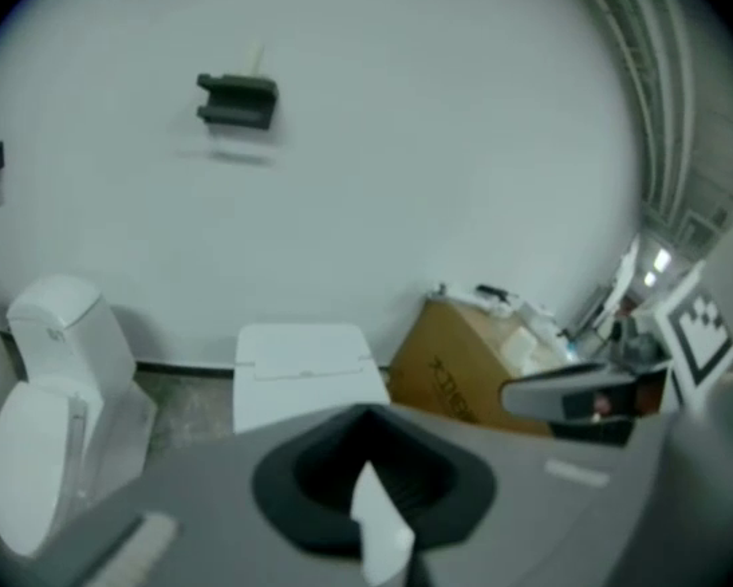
How far off is the surface at <278, 375> from whoever took this picture? In centimetres, please. No need to be exact. -> 46 centimeters
Which of the surface at <485, 231> and the surface at <208, 262> is at the front, depth-wise? -> the surface at <208, 262>
Quick one: depth of the toilet at <303, 374>? In centimetres, please. No need to be exact. -> 49 centimeters
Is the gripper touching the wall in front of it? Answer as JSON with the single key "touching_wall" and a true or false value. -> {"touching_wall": false}
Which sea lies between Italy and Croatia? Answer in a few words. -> The Adriatic Sea
what is distance of the surface at <194, 337> to the camera
In centimetres, please. No need to be exact. -> 65 centimeters
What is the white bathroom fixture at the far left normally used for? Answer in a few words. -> Going to the toilet
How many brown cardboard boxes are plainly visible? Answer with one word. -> One
